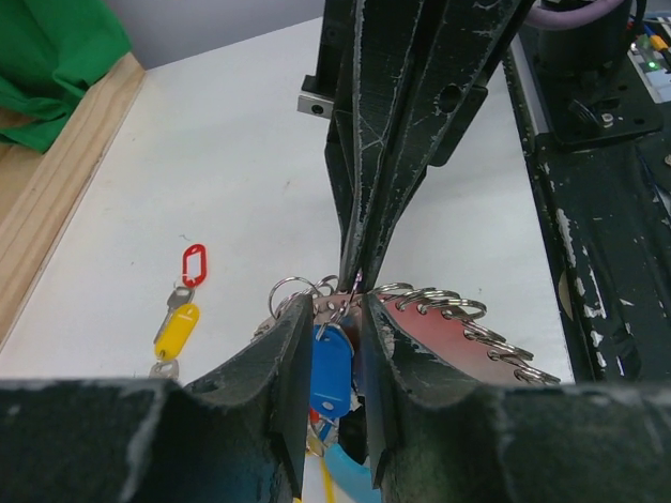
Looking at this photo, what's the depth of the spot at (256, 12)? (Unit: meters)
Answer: 0.613 m
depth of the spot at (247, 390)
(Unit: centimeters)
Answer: 7.0 cm
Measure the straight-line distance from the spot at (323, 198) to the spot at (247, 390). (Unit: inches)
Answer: 12.1 in
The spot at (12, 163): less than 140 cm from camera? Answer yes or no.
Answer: yes
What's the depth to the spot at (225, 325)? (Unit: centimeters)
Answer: 32.6 cm
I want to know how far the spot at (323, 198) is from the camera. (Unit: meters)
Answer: 0.369 m
